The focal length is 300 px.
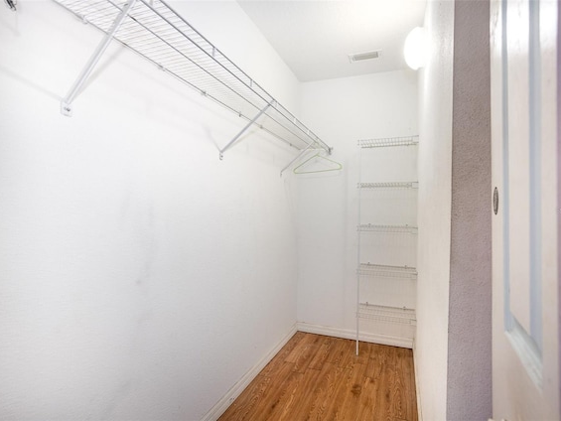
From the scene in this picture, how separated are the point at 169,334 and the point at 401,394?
5.46ft

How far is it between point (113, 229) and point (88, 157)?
0.92 feet

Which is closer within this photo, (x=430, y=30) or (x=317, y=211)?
(x=430, y=30)

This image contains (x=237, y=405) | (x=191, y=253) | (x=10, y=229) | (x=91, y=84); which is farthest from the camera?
(x=237, y=405)

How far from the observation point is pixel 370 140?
2904 millimetres

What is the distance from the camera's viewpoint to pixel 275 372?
7.70 feet

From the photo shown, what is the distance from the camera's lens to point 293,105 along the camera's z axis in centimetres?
301

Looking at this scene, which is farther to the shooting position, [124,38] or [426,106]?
[426,106]

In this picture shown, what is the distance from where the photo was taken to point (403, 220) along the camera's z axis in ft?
9.26

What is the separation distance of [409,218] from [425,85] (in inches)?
50.0

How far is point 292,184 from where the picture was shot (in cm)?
301

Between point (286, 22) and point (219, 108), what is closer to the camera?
point (219, 108)

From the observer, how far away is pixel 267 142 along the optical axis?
7.98 ft

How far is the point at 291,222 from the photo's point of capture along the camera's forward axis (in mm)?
2984

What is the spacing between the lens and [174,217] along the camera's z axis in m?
1.46

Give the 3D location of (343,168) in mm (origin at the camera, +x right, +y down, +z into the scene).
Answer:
(618, -419, 3023)

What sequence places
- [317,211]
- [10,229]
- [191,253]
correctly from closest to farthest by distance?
[10,229]
[191,253]
[317,211]

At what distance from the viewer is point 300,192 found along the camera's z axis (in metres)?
3.18

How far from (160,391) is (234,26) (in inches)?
83.6

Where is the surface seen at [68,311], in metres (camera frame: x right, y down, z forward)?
(-0.71, 0.34, 0.99)

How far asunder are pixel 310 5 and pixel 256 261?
180 cm

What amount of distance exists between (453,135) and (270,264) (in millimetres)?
1878

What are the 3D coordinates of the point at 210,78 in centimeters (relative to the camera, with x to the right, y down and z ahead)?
(-34, -63, 145)
